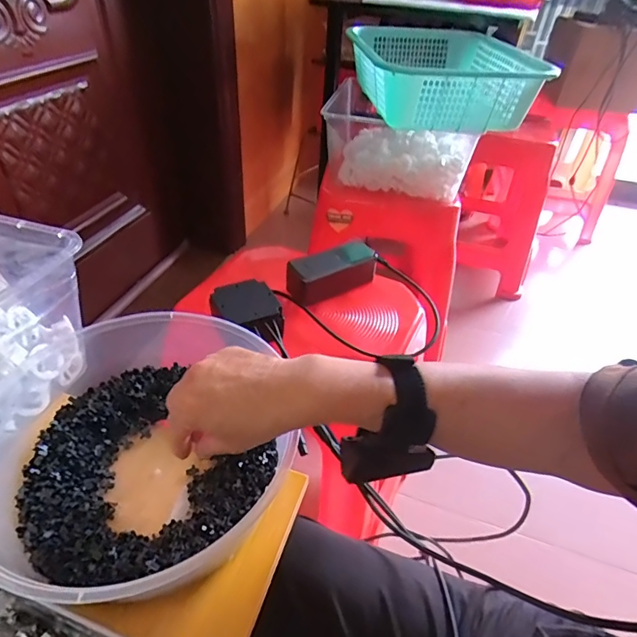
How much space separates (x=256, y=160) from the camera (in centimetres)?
182.3

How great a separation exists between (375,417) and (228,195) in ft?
4.39

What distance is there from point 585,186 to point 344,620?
1.98 metres

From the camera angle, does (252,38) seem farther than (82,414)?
Yes

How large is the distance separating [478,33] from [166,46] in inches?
30.79

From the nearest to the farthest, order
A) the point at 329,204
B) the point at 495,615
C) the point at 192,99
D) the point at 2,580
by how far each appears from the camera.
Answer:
the point at 2,580
the point at 495,615
the point at 329,204
the point at 192,99

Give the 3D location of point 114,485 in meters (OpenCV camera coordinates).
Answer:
(-0.171, 0.139, 0.374)

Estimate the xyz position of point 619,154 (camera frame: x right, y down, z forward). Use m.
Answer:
(1.128, -0.616, 1.678)

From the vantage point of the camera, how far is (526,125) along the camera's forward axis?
4.285ft

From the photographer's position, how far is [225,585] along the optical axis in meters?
0.32

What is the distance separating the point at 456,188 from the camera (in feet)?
2.93

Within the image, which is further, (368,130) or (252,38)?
(252,38)

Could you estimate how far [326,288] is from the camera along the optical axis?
65.4cm

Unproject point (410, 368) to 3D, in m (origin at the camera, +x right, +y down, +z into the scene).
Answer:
(0.065, 0.035, 0.313)

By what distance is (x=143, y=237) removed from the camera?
4.764ft

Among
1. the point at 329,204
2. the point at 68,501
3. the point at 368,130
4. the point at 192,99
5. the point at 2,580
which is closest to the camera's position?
the point at 2,580

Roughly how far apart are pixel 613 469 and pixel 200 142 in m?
1.39

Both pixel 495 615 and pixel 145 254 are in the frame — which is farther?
pixel 145 254

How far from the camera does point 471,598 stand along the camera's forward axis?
1.305 ft

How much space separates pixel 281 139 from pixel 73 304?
1.55 metres

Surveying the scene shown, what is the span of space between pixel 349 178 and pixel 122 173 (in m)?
0.69

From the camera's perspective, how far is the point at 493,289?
1.46 meters

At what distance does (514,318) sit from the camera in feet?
4.91
